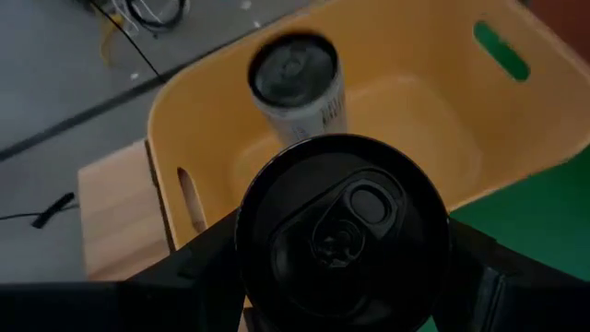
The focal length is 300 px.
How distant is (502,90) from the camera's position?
0.237m

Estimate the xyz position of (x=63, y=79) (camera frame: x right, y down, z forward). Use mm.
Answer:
(-1246, -474, 1573)

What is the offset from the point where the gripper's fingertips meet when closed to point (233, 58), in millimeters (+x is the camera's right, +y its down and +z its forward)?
(-60, -106, 124)

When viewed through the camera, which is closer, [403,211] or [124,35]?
[403,211]

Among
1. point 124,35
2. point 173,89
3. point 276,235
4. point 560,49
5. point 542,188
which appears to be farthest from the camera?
point 124,35

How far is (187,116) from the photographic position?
0.812 feet

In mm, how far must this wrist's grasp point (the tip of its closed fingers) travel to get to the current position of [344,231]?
31

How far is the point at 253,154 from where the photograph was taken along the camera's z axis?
0.326 meters

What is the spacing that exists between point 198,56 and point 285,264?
1.567 m

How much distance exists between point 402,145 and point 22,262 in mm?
1566

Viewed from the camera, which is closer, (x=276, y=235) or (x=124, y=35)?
(x=276, y=235)

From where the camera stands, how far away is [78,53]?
1.628 metres

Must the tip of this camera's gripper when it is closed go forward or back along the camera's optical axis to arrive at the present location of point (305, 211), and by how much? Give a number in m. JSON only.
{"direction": "back", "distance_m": 0.029}

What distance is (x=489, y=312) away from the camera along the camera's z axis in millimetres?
61

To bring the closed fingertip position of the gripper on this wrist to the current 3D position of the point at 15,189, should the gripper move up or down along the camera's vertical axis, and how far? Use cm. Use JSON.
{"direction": "down", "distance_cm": 7.7}

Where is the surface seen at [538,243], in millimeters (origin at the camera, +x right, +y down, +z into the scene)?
(208, 64, 254)

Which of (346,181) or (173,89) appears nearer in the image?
(346,181)

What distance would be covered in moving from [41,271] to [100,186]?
1178 mm

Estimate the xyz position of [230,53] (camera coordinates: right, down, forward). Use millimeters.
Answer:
(-51, -89, 231)

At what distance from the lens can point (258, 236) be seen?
0.274 ft

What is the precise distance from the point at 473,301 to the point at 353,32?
0.242 metres

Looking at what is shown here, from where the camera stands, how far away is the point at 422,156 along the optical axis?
0.981 feet

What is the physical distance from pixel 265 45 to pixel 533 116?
0.200 m

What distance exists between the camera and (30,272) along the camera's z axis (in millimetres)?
1173

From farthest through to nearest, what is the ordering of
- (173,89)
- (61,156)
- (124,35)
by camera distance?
(124,35)
(61,156)
(173,89)

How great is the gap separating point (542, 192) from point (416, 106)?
0.457ft

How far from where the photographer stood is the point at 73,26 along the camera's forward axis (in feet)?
5.649
